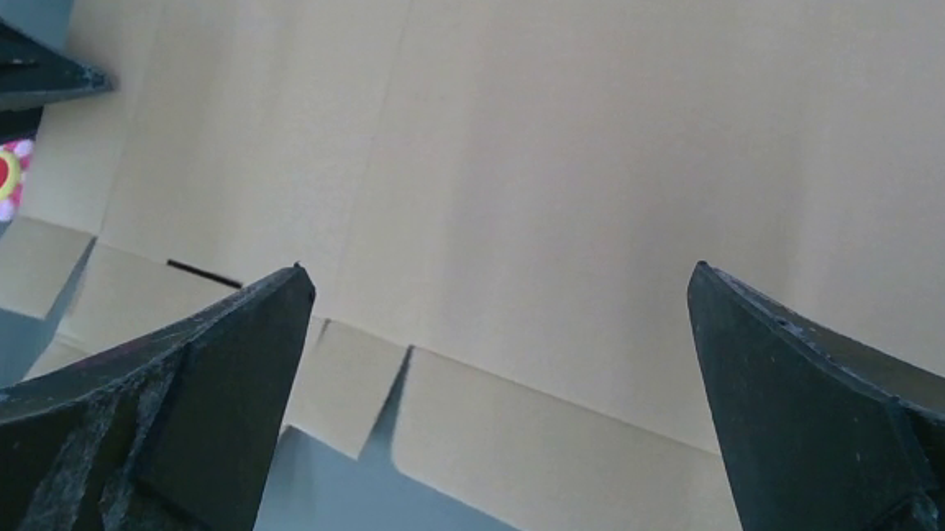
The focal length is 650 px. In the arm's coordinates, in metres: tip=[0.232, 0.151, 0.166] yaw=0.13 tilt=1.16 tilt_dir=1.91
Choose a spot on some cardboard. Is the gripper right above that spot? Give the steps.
Cardboard: at (637, 502)
Going straight down, the gripper lands at: (651, 311)
Error right in the image ≈ -0.010 m
Error up in the image ≈ -0.080 m
Image right, in the arm's axes = (cos(yaw), sin(yaw)) = (cos(0.13), sin(0.13)) = (0.992, 0.130)
Image up, in the arm's axes = (-sin(yaw), cos(yaw)) = (-0.130, 0.992)
Move = error right * image right + error up * image up = -0.010 * (0.992, 0.130) + (-0.080) * (-0.130, 0.992) = (0.000, -0.081) m
New position = tip + move = (0.232, 0.151) + (0.000, -0.081) = (0.232, 0.070) m
Distance to move = sqrt(0.000^2 + (-0.081)^2) = 0.081 m
Lined up (within 0.02 m)? 0.081 >= 0.02, so no
